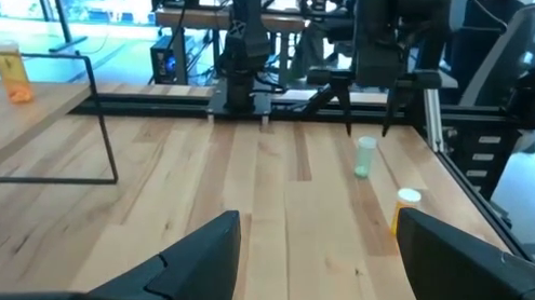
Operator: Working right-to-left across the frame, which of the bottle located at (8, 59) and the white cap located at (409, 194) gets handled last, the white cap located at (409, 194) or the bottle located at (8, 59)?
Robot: the bottle
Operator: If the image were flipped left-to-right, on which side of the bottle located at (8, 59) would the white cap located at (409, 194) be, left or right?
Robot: left
